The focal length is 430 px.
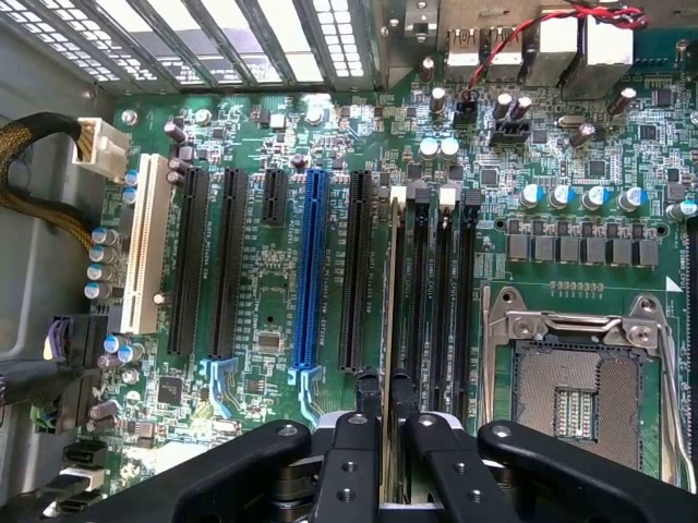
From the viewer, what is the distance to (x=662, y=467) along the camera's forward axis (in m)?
0.17

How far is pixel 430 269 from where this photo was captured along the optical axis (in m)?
0.19

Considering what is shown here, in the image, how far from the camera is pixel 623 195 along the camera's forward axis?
0.587 ft

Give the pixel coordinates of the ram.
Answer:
[389, 316]

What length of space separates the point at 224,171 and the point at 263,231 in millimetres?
37

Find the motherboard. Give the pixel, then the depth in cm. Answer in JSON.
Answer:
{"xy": [263, 293], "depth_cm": 20.3}

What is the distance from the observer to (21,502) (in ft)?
0.63

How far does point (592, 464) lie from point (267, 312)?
14.7 centimetres

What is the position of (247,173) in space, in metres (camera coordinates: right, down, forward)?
(-0.049, -0.045, 0.209)

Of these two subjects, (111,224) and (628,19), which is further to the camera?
(111,224)

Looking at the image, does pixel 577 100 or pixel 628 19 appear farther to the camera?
pixel 577 100

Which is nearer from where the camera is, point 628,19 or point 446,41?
point 628,19

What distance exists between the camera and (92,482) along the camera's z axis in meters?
0.20

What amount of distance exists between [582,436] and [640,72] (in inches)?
6.29

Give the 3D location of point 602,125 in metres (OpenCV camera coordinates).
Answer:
(0.113, -0.062, 0.189)

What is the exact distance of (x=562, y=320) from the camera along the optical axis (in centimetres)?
17.9

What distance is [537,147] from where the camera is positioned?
0.19 meters

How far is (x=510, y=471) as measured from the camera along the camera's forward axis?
96 mm

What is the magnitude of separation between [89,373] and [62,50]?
14.7 centimetres
